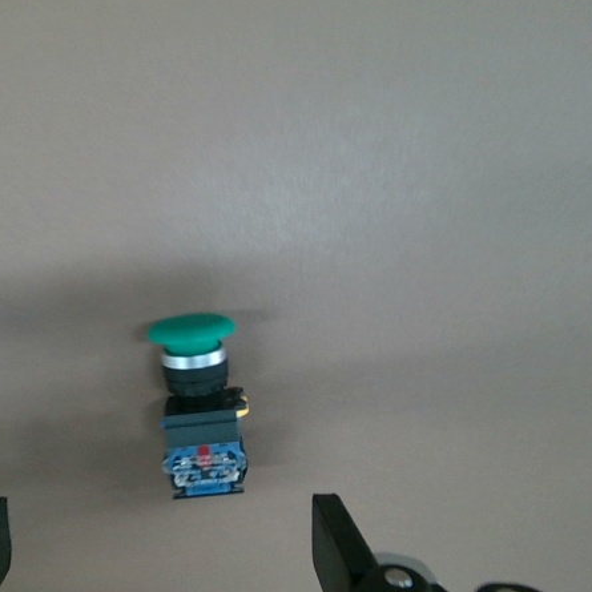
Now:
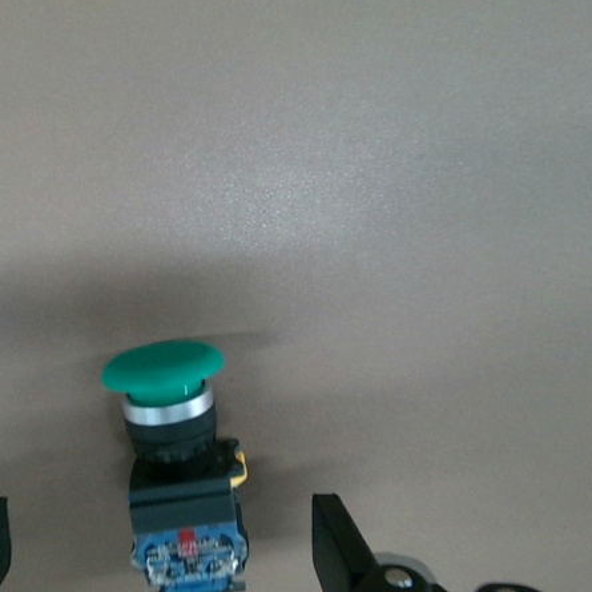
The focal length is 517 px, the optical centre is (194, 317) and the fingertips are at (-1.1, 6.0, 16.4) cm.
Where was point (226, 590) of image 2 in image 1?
[230, 491]
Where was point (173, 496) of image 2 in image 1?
[195, 422]
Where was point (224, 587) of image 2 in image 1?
[228, 489]
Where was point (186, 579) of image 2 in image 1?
[202, 482]
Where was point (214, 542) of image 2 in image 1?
[223, 456]
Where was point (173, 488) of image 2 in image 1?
[195, 416]
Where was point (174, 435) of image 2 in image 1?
[197, 377]
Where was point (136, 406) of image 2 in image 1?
[170, 355]
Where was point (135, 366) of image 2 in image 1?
[172, 327]
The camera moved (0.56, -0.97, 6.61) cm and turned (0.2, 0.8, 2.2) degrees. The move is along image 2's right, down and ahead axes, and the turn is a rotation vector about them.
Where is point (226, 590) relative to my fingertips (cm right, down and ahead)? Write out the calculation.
Same point in image 1: (230, 491)
Lens distortion: small
Without the rotation = (230, 491) rotated by (-0.2, -0.8, -2.2) degrees = (229, 491)
Shift in y = 491 − 590 = -99 px
Pixels from centre = 491 − 317 = 174 px
Depth = (focal length × move down − pixels from centre × move ahead) ÷ shift = (517 × (-0.97) − 174 × 6.61) ÷ (-99) = (-501.49 − 1150.14) ÷ (-99) = -1651.63 ÷ (-99) = 16.7 cm
Right of the camera = (x − centre x) × depth ÷ focal length = (226 − 194) × 16.7 ÷ 517 = 1.0 cm
Down from the camera = (y − centre y) × depth ÷ focal length = (590 − 317) × 16.7 ÷ 517 = 8.8 cm
Offset = (right, down, depth) − fingertips = (1.0, 8.8, 16.7) − (-1.1, 6.0, 16.4) = (2.1, 2.8, 0.3) cm
Would the fingertips close on that exact spot? no
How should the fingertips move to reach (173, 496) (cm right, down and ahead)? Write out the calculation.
Same point in image 1: (195, 422)
Lens distortion: small
Without the rotation = (195, 422) rotated by (-0.2, -0.8, -2.2) degrees = (192, 424)
Shift in y = 424 − 496 = -72 px
Pixels from centre = 424 − 317 = 107 px
Depth = (focal length × move down − pixels from centre × move ahead) ÷ shift = (517 × (-0.97) − 107 × 6.61) ÷ (-72) = (-501.49 − 707.27) ÷ (-72) = -1208.76 ÷ (-72) = 16.8 cm
Right of the camera = (x − centre x) × depth ÷ focal length = (173 − 194) × 16.8 ÷ 517 = -0.7 cm
Down from the camera = (y − centre y) × depth ÷ focal length = (496 − 317) × 16.8 ÷ 517 = 5.8 cm
Offset = (right, down, depth) − fingertips = (-0.7, 5.8, 16.8) − (-1.1, 6.0, 16.4) = (0.4, -0.2, 0.4) cm
Would the fingertips close on that exact spot? yes
